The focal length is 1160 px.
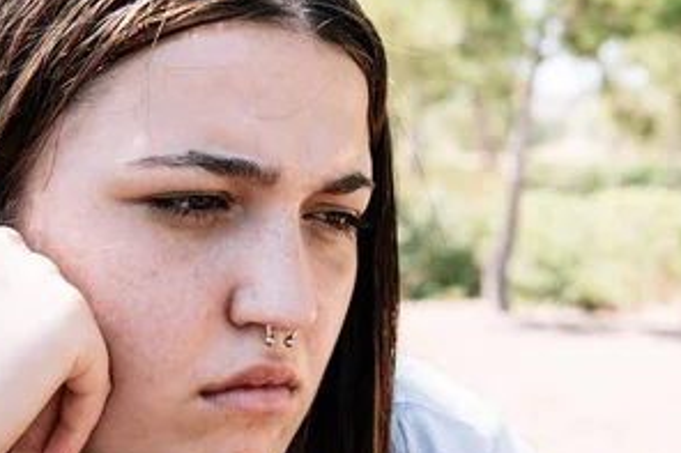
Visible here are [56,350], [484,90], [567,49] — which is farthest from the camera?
[484,90]

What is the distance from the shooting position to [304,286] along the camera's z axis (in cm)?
121

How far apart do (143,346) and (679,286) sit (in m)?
14.2

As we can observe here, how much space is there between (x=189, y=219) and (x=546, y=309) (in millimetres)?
13882

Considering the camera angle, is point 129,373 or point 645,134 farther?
point 645,134

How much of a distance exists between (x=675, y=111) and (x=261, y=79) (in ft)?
128

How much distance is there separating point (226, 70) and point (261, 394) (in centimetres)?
34

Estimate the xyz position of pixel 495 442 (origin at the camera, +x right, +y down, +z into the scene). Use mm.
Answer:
(200, 279, 1501)

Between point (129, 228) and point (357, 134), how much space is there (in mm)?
280

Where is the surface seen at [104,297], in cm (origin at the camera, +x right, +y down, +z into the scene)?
(-23, 7, 120)

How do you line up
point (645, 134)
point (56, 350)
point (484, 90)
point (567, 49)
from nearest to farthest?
point (56, 350) < point (567, 49) < point (484, 90) < point (645, 134)

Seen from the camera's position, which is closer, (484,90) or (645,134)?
(484,90)

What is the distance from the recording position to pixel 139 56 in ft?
4.04

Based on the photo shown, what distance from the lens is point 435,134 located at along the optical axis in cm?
5946

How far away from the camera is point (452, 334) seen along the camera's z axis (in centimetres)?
1214

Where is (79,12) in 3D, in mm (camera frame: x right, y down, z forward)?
(-274, -227, 1261)

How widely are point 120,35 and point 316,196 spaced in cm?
26

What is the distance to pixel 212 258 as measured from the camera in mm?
1205

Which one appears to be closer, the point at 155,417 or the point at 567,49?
the point at 155,417

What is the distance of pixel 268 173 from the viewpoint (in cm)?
121

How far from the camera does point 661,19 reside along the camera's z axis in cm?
1282

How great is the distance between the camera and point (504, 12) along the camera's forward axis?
1369 cm

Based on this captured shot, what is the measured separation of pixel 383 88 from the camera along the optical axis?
1464 millimetres
